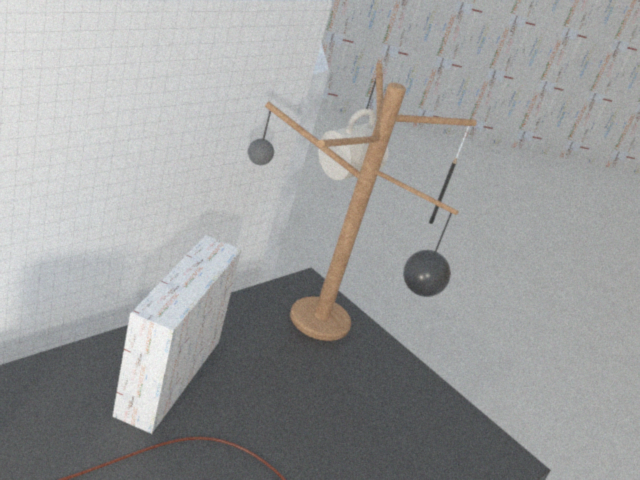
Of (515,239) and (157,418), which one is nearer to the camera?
(157,418)

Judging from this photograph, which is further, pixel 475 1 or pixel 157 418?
pixel 475 1

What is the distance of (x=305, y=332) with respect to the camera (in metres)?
1.257

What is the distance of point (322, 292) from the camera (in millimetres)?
1262

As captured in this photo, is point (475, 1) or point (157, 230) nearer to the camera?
point (157, 230)

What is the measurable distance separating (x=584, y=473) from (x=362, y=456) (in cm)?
135.5

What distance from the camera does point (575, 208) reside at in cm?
369.6

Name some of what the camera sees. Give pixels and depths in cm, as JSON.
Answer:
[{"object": "ball", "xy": [260, 151], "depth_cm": 116.1}]

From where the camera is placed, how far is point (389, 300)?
2658mm

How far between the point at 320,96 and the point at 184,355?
1.099 m

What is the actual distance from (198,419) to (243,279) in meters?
0.510

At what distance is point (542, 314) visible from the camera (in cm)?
283.5

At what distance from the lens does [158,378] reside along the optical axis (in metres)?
0.963

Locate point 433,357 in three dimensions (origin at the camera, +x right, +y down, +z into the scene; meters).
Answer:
(0.352, 0.364, 2.457)

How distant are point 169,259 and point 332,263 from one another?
0.304 m

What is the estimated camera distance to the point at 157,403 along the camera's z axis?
98.3 cm

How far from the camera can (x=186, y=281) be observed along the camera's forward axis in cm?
100.8

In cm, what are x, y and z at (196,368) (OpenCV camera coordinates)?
(-17.4, 18.1, 111.4)
